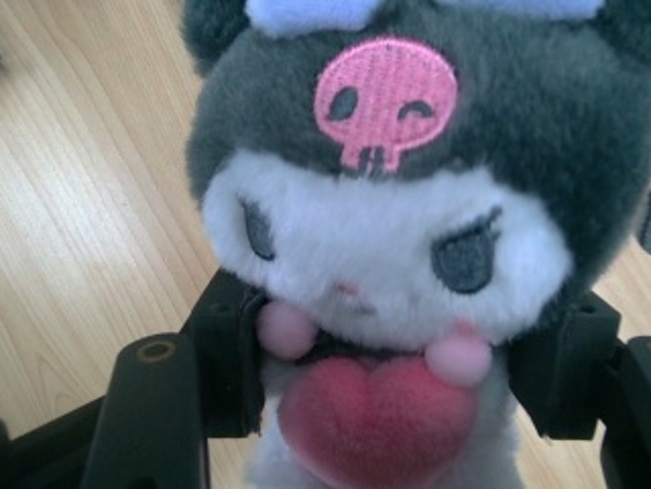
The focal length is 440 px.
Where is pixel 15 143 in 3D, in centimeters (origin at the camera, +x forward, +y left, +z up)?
(30.1, 20.6, 6.7)

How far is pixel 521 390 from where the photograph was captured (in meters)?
0.081

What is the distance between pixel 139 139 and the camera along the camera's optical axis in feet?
0.966

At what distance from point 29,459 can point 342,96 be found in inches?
2.60

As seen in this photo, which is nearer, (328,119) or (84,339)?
(328,119)

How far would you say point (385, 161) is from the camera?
0.061m

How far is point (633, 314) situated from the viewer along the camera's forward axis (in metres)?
0.278

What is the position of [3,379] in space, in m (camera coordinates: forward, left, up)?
(0.313, 0.223, -0.094)

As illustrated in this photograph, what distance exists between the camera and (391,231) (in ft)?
0.209

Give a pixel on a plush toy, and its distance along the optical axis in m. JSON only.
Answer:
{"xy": [391, 204], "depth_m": 0.063}

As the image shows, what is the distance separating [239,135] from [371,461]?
5.5 centimetres

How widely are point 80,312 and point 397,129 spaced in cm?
30.8

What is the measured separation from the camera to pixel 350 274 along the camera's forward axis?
0.068 metres

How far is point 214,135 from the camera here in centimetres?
6.9

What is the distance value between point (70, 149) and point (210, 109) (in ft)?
0.911

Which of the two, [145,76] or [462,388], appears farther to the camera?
[145,76]

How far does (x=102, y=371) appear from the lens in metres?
0.307

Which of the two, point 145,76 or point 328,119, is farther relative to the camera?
point 145,76
